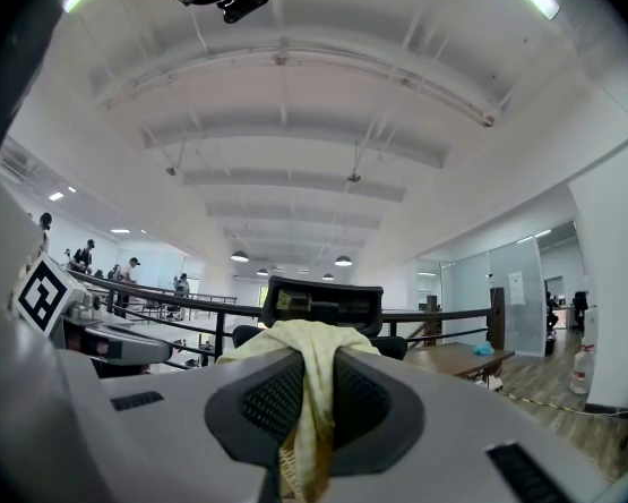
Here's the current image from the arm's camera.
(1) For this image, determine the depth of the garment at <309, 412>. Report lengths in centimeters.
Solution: 8
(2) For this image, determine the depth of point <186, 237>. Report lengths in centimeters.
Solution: 446
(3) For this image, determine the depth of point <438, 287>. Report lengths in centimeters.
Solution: 392
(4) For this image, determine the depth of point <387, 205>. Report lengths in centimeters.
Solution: 407
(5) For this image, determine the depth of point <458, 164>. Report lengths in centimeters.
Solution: 209
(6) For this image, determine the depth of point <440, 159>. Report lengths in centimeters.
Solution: 243
